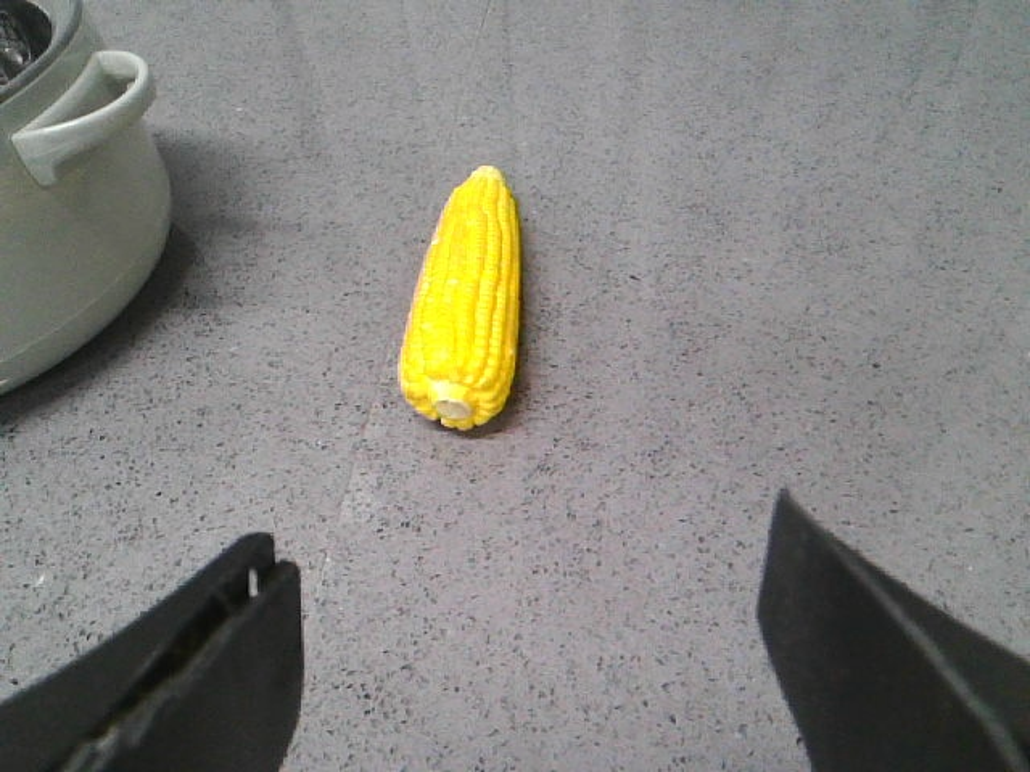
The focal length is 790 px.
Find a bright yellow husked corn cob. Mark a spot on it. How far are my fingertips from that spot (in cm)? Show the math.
Where the fingertips would meet: at (529, 584), depth ≈ 11.7 cm
Bright yellow husked corn cob: at (456, 369), depth ≈ 33.6 cm
Forward = object depth − fingertip depth = 33.6 − 11.7 = 21.9 cm
Right of the fingertips ≈ -2.6 cm
Down from the fingertips ≈ -3.1 cm
Straight-line distance = √(forward² + right² + down²) = √(21.9² + (-2.6)² + (-3.1)²) = 22.3 cm
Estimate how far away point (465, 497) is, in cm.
34.2
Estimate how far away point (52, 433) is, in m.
0.374
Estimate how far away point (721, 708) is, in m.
0.279
